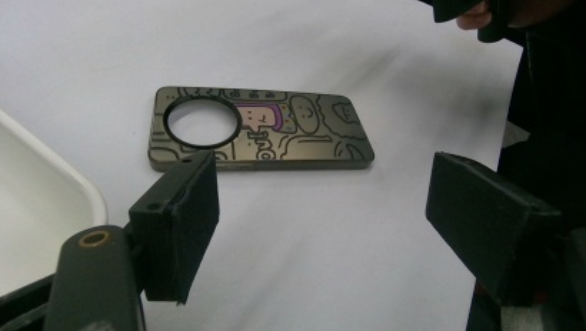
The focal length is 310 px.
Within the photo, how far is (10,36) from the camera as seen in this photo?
0.860 ft

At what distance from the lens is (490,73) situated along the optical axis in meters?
0.398

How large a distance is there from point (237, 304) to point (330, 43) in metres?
0.307

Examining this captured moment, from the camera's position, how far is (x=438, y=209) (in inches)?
4.06

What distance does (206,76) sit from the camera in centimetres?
28.1

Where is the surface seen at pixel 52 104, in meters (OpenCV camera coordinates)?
(-0.176, -0.045, 0.225)

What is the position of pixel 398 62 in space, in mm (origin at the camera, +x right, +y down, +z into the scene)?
(126, -124, 371)

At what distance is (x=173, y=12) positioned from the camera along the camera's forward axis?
0.339 meters

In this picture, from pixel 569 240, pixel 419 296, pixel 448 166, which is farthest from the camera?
pixel 419 296

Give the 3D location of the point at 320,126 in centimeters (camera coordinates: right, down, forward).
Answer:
(2.3, -3.2, 25.3)

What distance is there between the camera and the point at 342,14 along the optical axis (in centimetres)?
41.9

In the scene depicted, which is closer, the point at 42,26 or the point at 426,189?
the point at 426,189

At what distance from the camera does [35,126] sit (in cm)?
21.0

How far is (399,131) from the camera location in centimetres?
28.9

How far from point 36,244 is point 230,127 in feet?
0.464

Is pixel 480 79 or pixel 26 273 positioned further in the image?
pixel 480 79

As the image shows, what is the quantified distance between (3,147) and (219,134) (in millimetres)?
135

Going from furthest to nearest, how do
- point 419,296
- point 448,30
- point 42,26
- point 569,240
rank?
point 448,30, point 42,26, point 419,296, point 569,240

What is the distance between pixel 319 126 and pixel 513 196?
0.612ft

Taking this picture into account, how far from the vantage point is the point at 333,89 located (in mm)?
310

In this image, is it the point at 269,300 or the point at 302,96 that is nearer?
the point at 269,300

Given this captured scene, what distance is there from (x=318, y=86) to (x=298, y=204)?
5.60 inches

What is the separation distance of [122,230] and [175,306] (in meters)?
0.109
